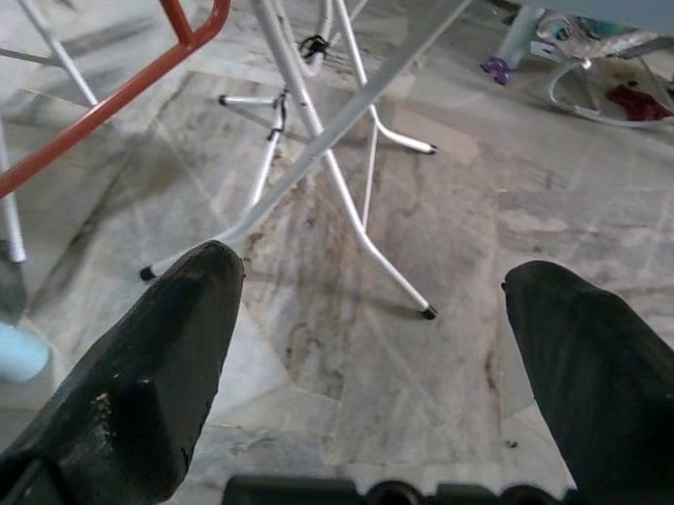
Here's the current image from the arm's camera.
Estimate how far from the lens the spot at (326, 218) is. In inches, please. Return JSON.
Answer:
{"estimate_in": 39.4}
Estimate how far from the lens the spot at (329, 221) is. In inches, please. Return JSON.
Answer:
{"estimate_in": 39.3}
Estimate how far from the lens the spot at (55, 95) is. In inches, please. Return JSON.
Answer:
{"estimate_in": 42.6}
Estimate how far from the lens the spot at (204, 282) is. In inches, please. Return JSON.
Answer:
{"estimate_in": 3.0}
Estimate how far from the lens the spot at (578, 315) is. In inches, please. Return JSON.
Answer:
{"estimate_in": 3.0}
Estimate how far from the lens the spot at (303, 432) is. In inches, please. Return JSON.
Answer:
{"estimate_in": 29.7}
